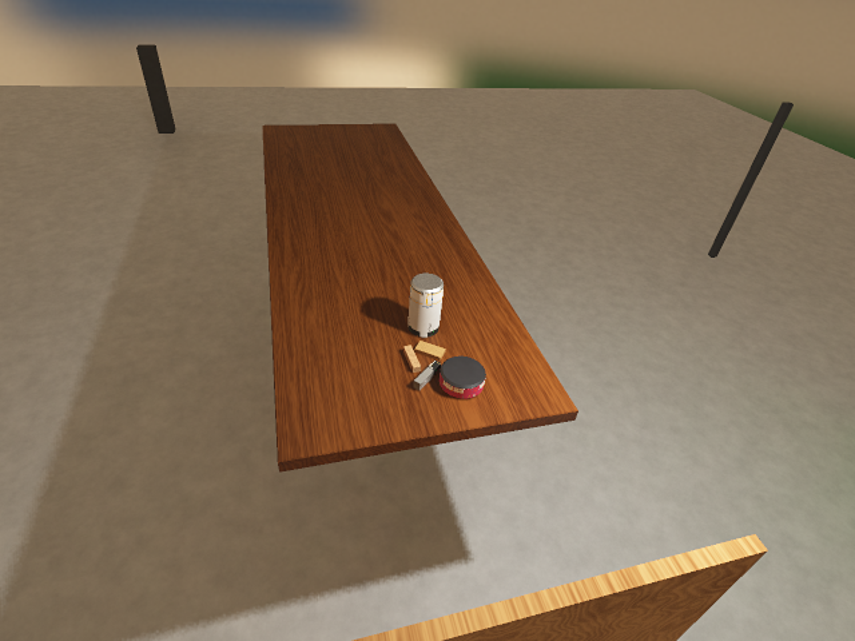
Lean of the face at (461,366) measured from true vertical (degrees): 90
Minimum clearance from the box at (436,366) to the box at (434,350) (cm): 2.1
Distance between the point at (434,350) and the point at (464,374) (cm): 10.5
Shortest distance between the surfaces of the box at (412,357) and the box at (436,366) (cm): 1.4
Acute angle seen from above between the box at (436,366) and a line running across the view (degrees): 56
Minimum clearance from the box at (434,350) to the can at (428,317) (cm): 1.7
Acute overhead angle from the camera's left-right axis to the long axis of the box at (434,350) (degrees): 23
